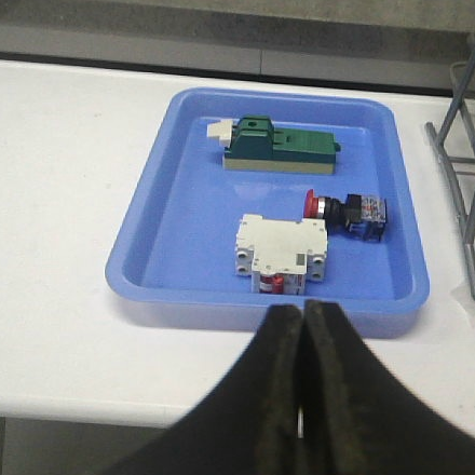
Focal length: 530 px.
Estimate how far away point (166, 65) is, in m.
0.694
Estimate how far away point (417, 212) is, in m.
0.534
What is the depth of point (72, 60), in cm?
69.5
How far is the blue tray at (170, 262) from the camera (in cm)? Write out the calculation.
Real size ≈ 25.3 cm
Edges: (130, 203), (415, 220)
Size in pixels = √((415 - 130)² + (220 - 203)²) = 286 px
Depth = focal length · real size / size in pixels = 530 · 25.3 / 286 = 46.9 cm
